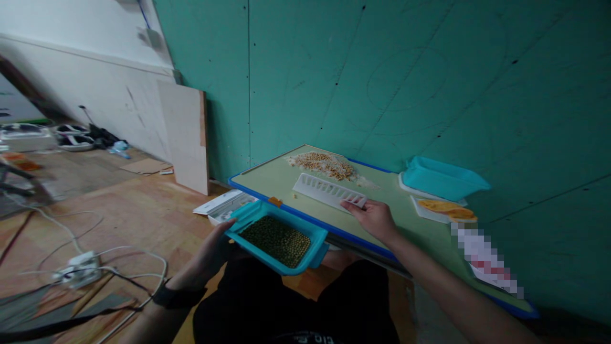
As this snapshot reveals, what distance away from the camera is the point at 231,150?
3.402ft

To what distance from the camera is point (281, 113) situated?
694mm

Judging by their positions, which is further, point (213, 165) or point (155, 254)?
point (213, 165)

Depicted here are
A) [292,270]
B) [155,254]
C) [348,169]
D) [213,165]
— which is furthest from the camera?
[213,165]

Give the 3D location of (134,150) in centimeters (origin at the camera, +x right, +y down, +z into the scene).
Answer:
(-197.5, -30.5, 170.2)

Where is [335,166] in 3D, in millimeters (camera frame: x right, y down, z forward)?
(106, -22, 544)

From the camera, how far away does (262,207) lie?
1.285 ft

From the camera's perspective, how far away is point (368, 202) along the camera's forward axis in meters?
0.29

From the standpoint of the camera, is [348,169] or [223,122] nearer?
[348,169]

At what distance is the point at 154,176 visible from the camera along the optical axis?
1.35 meters

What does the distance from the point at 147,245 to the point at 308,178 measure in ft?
4.03

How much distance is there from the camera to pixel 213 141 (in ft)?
3.50

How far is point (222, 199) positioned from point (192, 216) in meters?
0.23

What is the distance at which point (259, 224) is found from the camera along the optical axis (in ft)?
1.31

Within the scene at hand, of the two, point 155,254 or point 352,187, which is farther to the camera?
point 155,254

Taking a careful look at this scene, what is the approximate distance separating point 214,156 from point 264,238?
1082 millimetres

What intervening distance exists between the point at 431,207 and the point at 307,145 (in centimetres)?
54.6

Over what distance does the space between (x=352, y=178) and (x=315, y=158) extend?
173mm

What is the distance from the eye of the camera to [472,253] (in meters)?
0.33

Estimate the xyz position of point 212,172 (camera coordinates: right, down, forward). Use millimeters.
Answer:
(-858, 25, 1360)

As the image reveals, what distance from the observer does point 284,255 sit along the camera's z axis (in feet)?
1.12

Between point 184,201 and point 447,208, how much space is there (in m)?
1.54

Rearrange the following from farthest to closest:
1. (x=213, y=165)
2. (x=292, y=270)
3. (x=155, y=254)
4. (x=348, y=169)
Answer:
1. (x=213, y=165)
2. (x=155, y=254)
3. (x=348, y=169)
4. (x=292, y=270)
